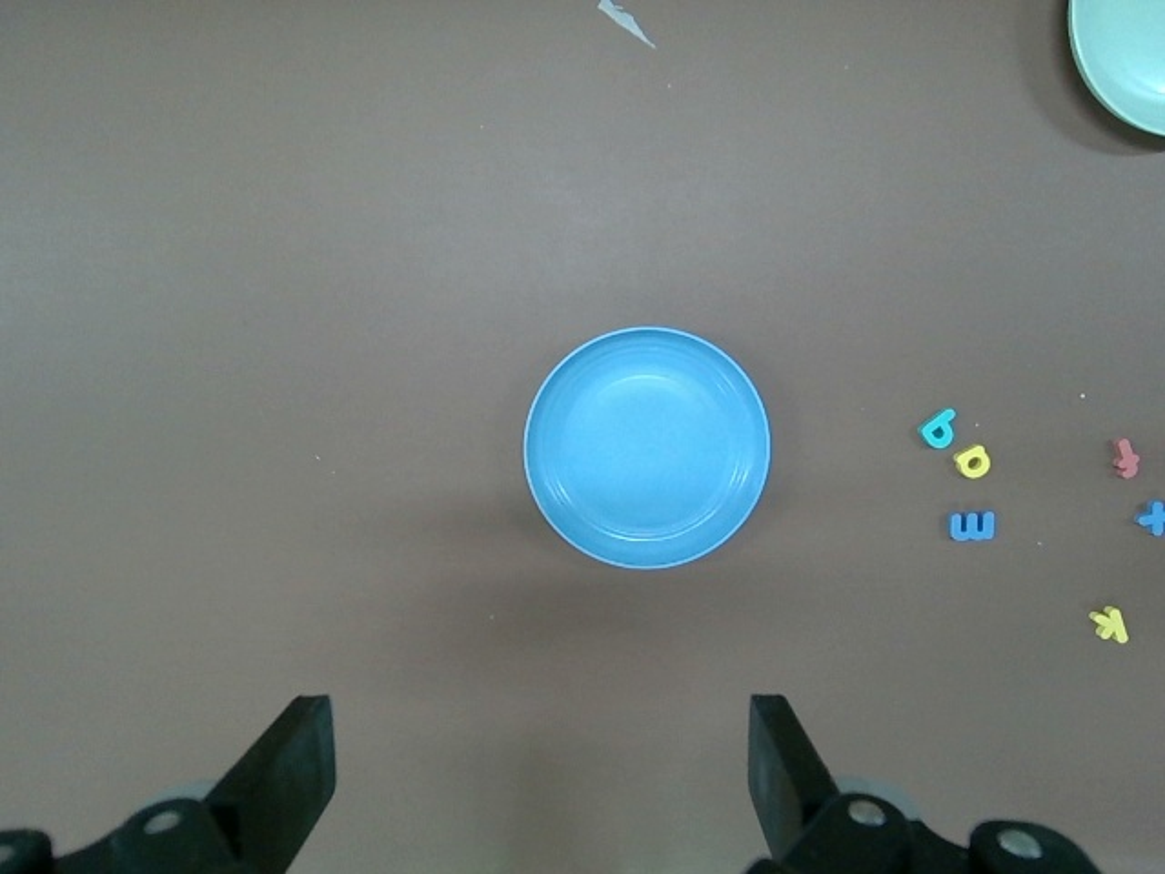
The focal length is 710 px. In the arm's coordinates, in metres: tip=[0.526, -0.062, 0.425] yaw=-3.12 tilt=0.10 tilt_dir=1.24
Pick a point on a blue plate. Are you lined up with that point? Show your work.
Blue plate: pixel (645, 426)
Where the gripper would land: (594, 425)
Offset right in the image ≈ 0.042 m
Offset up in the image ≈ -0.002 m
Image right, in the arm's axes = (cos(yaw), sin(yaw)) = (cos(-3.12), sin(-3.12)) = (-1.000, -0.022)
Image up, in the arm's axes = (-sin(yaw), cos(yaw)) = (0.022, -1.000)
Move = offset right × image right + offset up × image up = 0.042 × (-1.000, -0.022) + (-0.002) × (0.022, -1.000) = (-0.042, 0.001) m
New position = tip + move = (0.526, -0.062) + (-0.042, 0.001) = (0.484, -0.061) m
Length of the move = √((-0.042)² + 0.001²) = 0.042 m
Lined up (within 0.02 m)? 0.042 ≥ 0.02, so no
